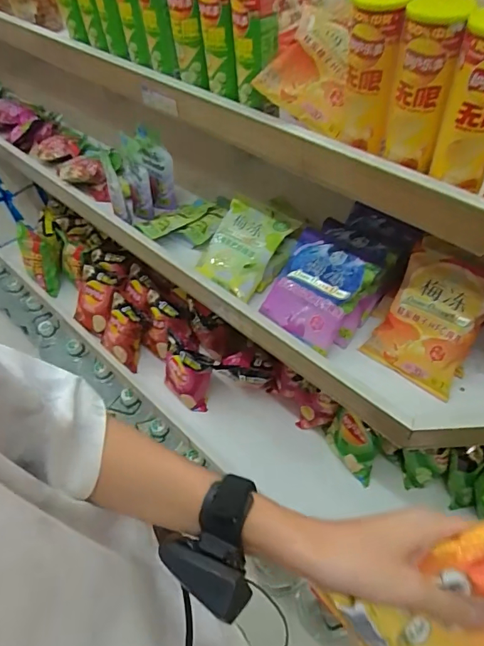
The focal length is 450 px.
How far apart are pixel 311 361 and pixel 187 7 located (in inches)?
23.25

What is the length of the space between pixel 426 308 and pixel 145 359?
0.81 metres

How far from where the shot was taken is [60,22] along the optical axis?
1.00 metres

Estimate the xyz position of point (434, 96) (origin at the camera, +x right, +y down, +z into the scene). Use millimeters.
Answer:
(220, -259, 519)

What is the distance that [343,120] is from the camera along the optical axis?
64.4 centimetres

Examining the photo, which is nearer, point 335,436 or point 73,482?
point 73,482

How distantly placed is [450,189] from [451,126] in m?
0.07

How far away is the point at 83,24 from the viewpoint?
35.72 inches

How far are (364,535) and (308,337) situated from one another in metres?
0.49

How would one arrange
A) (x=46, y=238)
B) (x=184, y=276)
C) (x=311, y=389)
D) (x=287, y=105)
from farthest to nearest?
(x=46, y=238)
(x=311, y=389)
(x=184, y=276)
(x=287, y=105)

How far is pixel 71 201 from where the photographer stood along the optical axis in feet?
3.72

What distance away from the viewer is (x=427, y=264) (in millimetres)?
756

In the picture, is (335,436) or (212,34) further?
(335,436)

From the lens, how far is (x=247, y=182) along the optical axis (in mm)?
1149

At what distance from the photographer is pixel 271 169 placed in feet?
3.53

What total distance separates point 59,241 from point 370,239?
3.395 ft

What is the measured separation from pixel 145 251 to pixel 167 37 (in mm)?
407

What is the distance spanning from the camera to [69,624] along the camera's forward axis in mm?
266

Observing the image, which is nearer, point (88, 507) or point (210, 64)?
point (88, 507)

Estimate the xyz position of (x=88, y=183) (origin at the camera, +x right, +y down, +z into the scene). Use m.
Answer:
(-0.390, -0.354, 1.150)

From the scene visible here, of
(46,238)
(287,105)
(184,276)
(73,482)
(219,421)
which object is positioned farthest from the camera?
(46,238)

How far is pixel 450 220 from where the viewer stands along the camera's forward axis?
22.03 inches

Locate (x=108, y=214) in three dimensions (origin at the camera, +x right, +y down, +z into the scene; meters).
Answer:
(-0.298, -0.243, 1.015)
